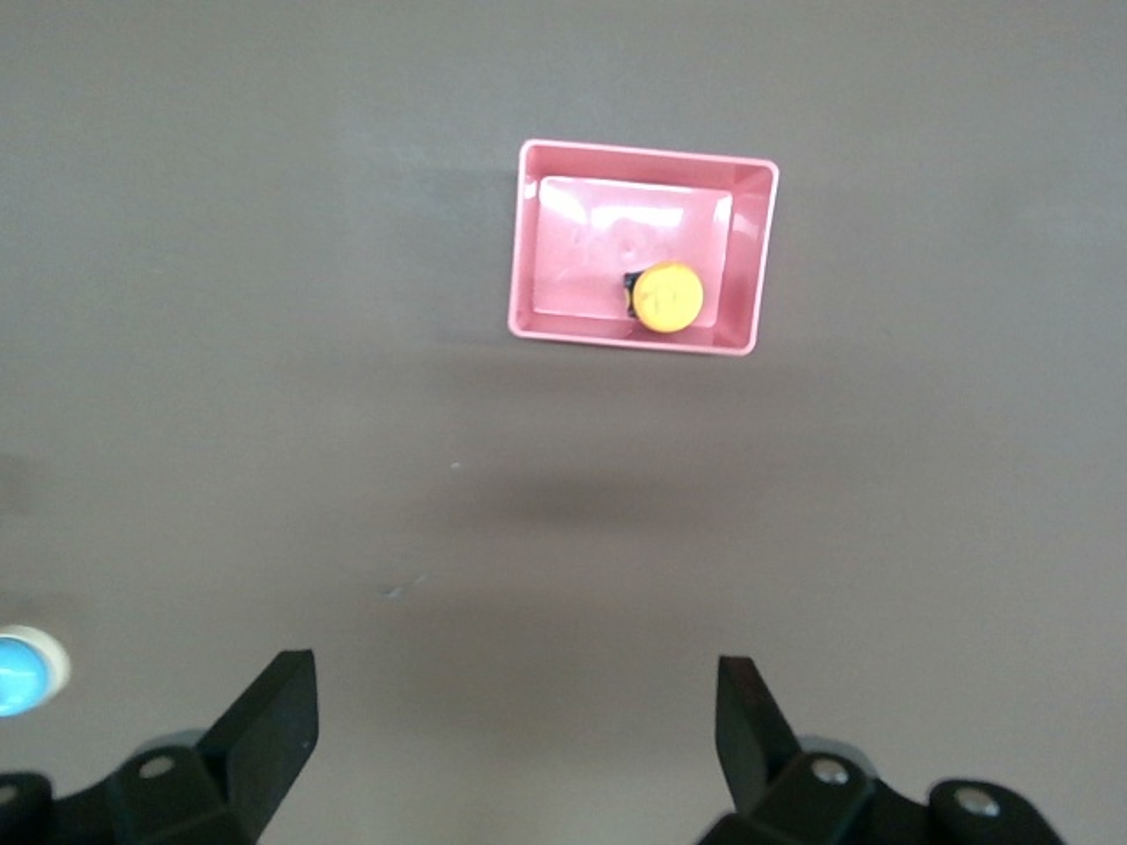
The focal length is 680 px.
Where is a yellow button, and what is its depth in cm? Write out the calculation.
Pixel: (666, 300)
Opposite edges: (633, 297), (703, 297)
Apparent size = 703 - 633 = 70 px
Physical size ≈ 4.0 cm
Depth = focal length * physical size / apparent size = 680 * 4.0 / 70 = 38.9 cm
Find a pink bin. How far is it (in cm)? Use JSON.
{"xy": [604, 212], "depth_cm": 44.7}
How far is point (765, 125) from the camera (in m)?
0.437
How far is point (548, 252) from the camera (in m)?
0.453
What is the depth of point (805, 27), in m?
0.423
